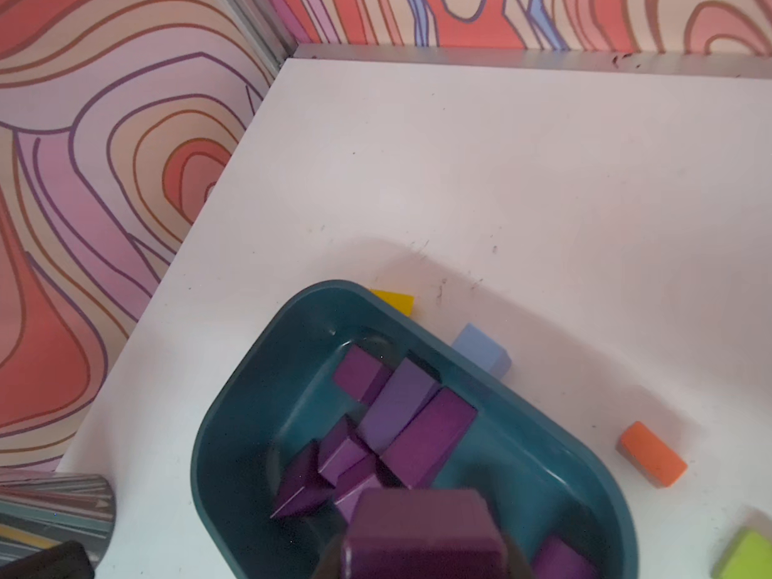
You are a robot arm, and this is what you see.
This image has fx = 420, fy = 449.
### Check whether the width of the purple cube at 421,448 is under 3 inches.
yes

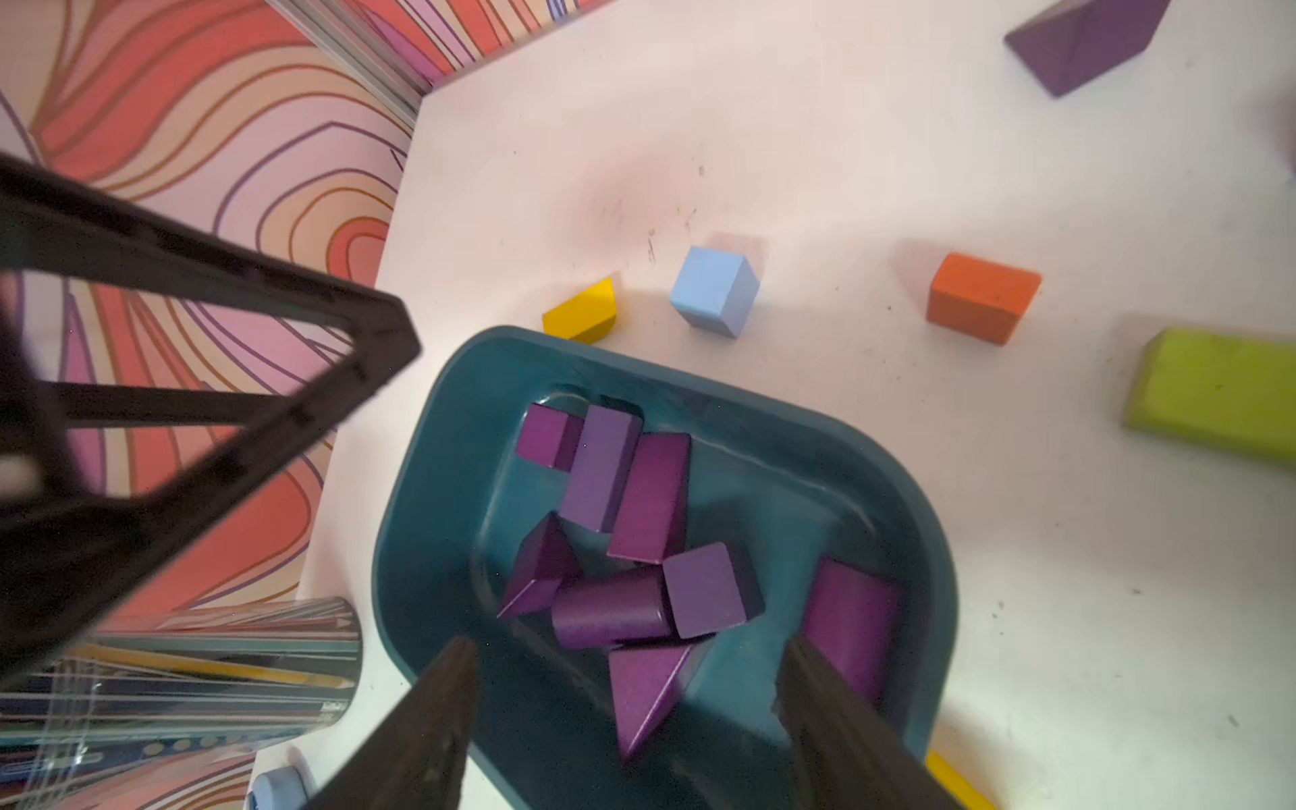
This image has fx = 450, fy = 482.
### Check whether the width of the purple brick at 655,504 is under 3 inches.
yes

